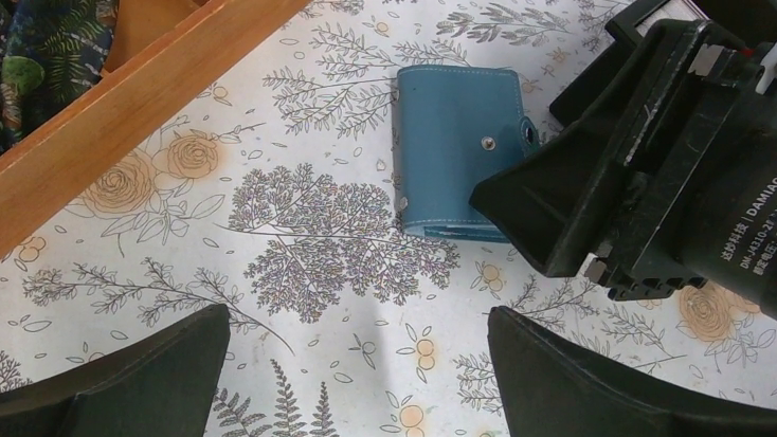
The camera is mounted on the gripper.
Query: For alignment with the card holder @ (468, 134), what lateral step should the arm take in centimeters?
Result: right: 6.2
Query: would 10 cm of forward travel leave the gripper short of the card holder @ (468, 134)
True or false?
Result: true
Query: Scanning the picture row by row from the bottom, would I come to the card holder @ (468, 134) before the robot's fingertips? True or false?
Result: false
